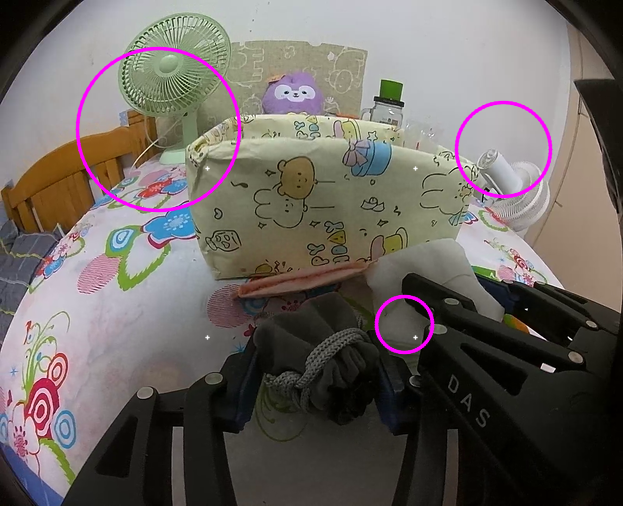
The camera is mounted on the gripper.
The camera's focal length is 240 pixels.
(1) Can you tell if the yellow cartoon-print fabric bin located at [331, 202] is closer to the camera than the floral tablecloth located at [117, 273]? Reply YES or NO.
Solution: YES
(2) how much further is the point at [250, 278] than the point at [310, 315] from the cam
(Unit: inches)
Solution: 2.8 inches
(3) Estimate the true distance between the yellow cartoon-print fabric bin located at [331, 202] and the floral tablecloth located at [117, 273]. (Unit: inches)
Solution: 7.7 inches
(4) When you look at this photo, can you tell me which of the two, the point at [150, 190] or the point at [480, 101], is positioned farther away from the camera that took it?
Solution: the point at [480, 101]
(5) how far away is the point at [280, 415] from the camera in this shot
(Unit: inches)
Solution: 4.1 inches
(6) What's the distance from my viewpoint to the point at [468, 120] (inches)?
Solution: 21.9 inches
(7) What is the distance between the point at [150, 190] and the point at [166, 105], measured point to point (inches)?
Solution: 6.7 inches
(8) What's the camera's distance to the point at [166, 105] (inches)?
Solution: 11.3 inches
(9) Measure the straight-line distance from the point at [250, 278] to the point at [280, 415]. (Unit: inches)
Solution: 3.9 inches
